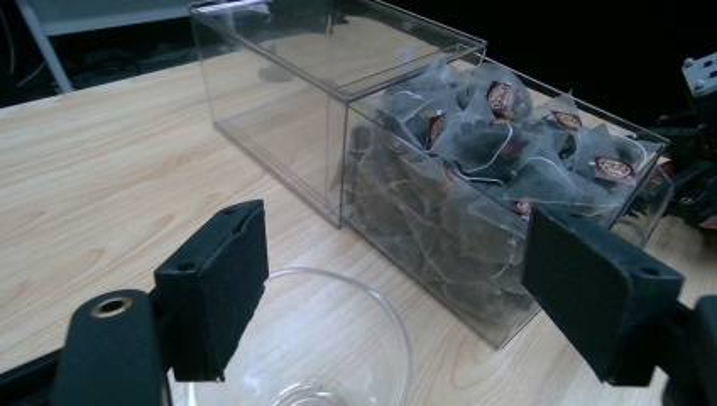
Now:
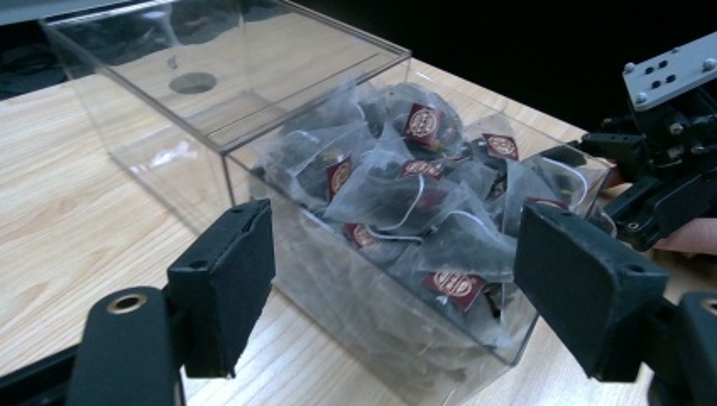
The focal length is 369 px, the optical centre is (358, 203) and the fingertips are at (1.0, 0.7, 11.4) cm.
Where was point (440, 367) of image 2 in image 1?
[511, 293]
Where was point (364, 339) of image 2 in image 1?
[443, 271]
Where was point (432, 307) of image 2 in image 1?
[520, 219]
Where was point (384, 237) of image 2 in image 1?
[471, 178]
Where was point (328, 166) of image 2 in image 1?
[430, 117]
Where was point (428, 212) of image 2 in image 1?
[509, 159]
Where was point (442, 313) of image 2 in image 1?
[528, 224]
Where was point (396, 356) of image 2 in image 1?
[472, 284]
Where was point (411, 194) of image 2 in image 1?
[499, 140]
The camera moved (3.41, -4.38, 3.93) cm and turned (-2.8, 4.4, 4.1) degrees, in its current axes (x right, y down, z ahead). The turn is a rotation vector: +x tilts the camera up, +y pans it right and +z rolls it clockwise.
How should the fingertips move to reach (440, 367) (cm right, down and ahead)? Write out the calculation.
Same point in image 1: (511, 293)
Lens distortion: small
Corrected for the turn = (511, 293) rotated by (2.8, -4.4, -4.1) degrees = (483, 262)
Parallax in y = 262 - 367 = -105 px
Pixels from centre = 262 - 203 = 59 px
Depth = (focal length * move down - pixels from centre * move ahead) / parallax = (369 * (-4.38) - 59 * 3.93) / (-105) = (-1616.22 - 231.87) / (-105) = -1848.09 / (-105) = 17.6 cm
Right of the camera = (x - centre x) * depth / focal length = (440 - 358) * 17.6 / 369 = 3.9 cm
Down from the camera = (y - centre y) * depth / focal length = (367 - 203) * 17.6 / 369 = 7.8 cm
From the fingertips = (right, down, depth) - fingertips = (3.9, 7.8, 17.6) - (1.0, 0.7, 11.4) = (2.9, 7.1, 6.2) cm
Between the fingers? no
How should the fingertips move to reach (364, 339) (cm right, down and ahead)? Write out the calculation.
Same point in image 1: (443, 271)
Lens distortion: small
Corrected for the turn = (443, 271) rotated by (2.8, -4.4, -4.1) degrees = (417, 247)
Parallax in y = 247 - 339 = -92 px
Pixels from centre = 247 - 203 = 44 px
Depth = (focal length * move down - pixels from centre * move ahead) / parallax = (369 * (-4.38) - 44 * 3.93) / (-92) = (-1616.22 - 172.92) / (-92) = -1789.14 / (-92) = 19.4 cm
Right of the camera = (x - centre x) * depth / focal length = (364 - 358) * 19.4 / 369 = 0.3 cm
Down from the camera = (y - centre y) * depth / focal length = (339 - 203) * 19.4 / 369 = 7.2 cm
From the fingertips = (right, down, depth) - fingertips = (0.3, 7.2, 19.4) - (1.0, 0.7, 11.4) = (-0.7, 6.5, 8.0) cm
Between the fingers? no
